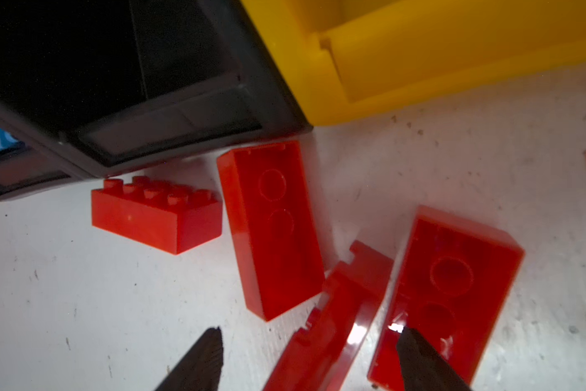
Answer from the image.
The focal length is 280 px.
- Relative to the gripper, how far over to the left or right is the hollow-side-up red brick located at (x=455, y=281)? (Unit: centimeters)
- right 4.9 cm
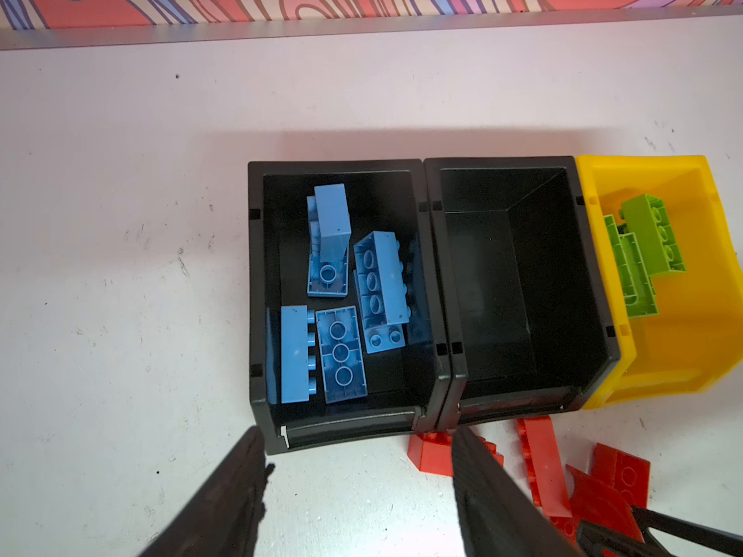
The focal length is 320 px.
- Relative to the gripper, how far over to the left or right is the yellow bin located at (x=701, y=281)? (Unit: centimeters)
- right 29.7 cm
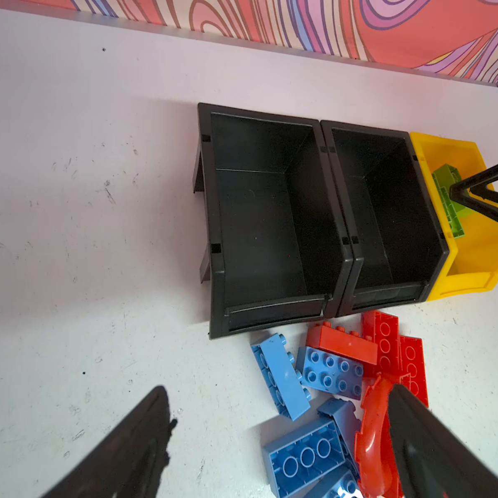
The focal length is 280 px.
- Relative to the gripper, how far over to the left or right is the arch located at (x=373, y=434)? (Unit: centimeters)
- right 7.9 cm
